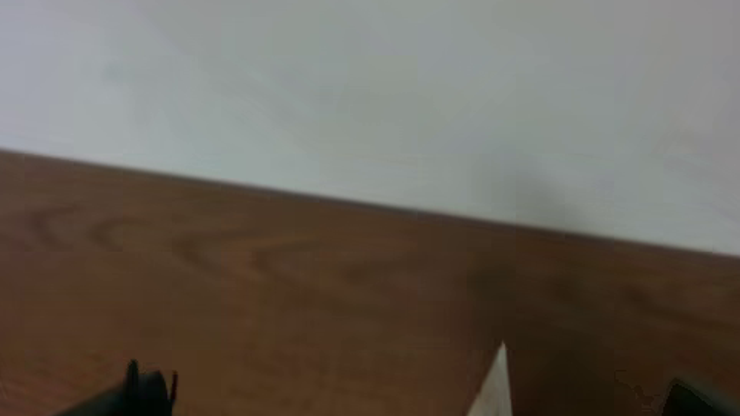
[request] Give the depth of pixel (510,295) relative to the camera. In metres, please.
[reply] 0.500 m
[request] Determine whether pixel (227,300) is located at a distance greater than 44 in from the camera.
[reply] No
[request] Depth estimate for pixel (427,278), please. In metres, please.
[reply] 0.521 m
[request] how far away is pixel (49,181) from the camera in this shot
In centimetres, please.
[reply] 65.5 cm
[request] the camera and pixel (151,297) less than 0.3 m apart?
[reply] No
